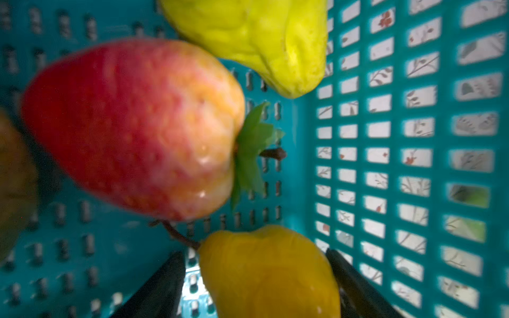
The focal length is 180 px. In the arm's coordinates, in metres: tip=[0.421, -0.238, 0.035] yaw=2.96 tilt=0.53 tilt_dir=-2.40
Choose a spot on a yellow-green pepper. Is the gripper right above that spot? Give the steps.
Yellow-green pepper: pixel (253, 41)
Spot straight below the gripper: (243, 245)
Gap right in the image ~ -0.009 m (measured parallel to the ground, though from here the point appears right of the landing spot)
Gap up in the image ~ 0.091 m
Image right, in the arm's axes = (cos(yaw), sin(yaw)) = (cos(2.96), sin(2.96)) = (-0.984, 0.181)
Image up, in the arm's axes = (-sin(yaw), cos(yaw)) = (-0.181, -0.984)
Move = gap right * image right + gap up * image up = -0.009 * (-0.984, 0.181) + 0.091 * (-0.181, -0.984) = (-0.008, -0.091) m
New position = tip + move = (0.421, -0.238) + (-0.008, -0.091) = (0.413, -0.329) m
Length of the move = sqrt((-0.008)**2 + (-0.091)**2) = 0.091 m
Lined up (within 0.02 m)? 0.091 >= 0.02, so no
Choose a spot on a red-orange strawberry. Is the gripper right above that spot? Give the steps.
Red-orange strawberry: pixel (132, 129)
Spot straight below the gripper: (243, 245)
Gap right in the image ~ -0.045 m
Gap up in the image ~ 0.060 m
Image right, in the arm's axes = (cos(yaw), sin(yaw)) = (cos(2.96), sin(2.96)) = (-0.984, 0.181)
Image up, in the arm's axes = (-sin(yaw), cos(yaw)) = (-0.181, -0.984)
Move = gap right * image right + gap up * image up = -0.045 * (-0.984, 0.181) + 0.060 * (-0.181, -0.984) = (0.033, -0.067) m
New position = tip + move = (0.421, -0.238) + (0.033, -0.067) = (0.454, -0.305) m
Length of the move = sqrt(0.033**2 + (-0.067)**2) = 0.075 m
Lined up (within 0.02 m)? 0.075 >= 0.02, so no
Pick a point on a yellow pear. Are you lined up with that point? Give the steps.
Yellow pear: pixel (270, 275)
Spot straight below the gripper: (243, 245)
Gap right in the image ~ -0.003 m
Gap up in the image ~ 0.013 m (measured parallel to the ground, though from here the point appears below the landing spot)
Image right, in the arm's axes = (cos(yaw), sin(yaw)) = (cos(2.96), sin(2.96)) = (-0.984, 0.181)
Image up, in the arm's axes = (-sin(yaw), cos(yaw)) = (-0.181, -0.984)
Move = gap right * image right + gap up * image up = -0.003 * (-0.984, 0.181) + 0.013 * (-0.181, -0.984) = (0.001, -0.013) m
New position = tip + move = (0.421, -0.238) + (0.001, -0.013) = (0.422, -0.251) m
Length of the move = sqrt(0.001**2 + (-0.013)**2) = 0.013 m
Lined up (within 0.02 m)? 0.013 < 0.02, so yes
